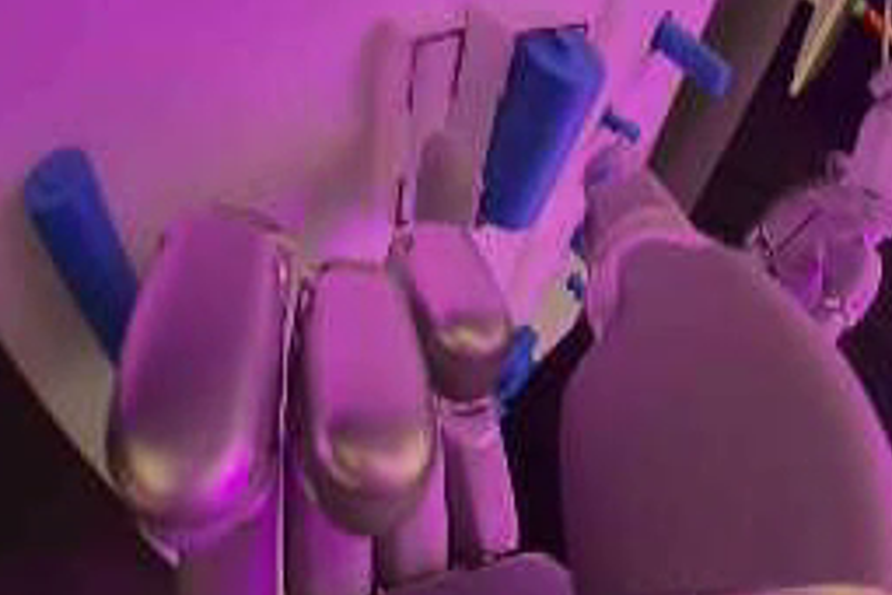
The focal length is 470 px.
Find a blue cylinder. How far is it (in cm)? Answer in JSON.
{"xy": [540, 120], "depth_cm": 14.8}
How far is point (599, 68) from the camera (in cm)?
15.2
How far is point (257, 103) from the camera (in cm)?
10.1
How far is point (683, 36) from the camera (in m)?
0.224
